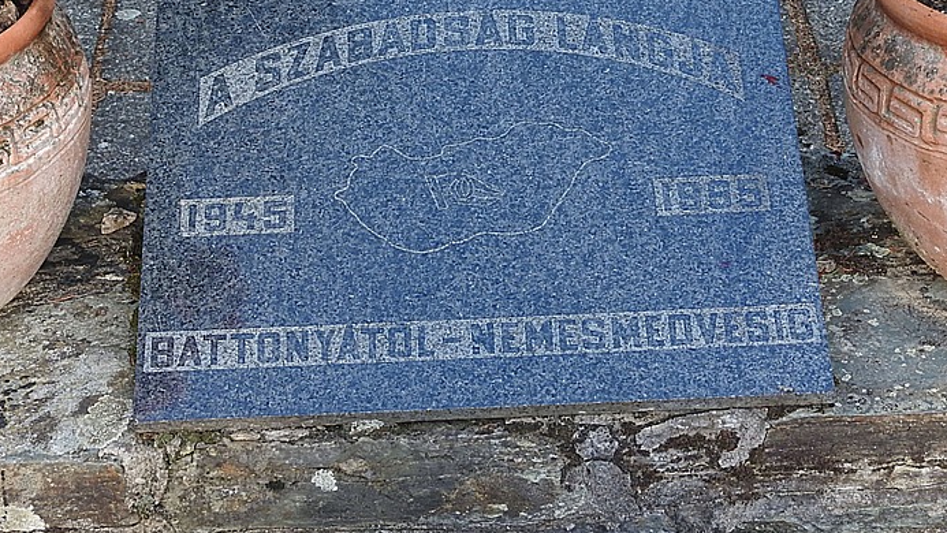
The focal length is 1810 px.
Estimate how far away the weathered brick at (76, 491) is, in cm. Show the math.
Edge pixels: (4, 494), (126, 494)
True span ~ 15.6 cm
Span in pixels = 126 - 4 = 122 px
Depth = focal length * true span / span in pixels = 1810 * 15.6 / 122 = 231.4 cm
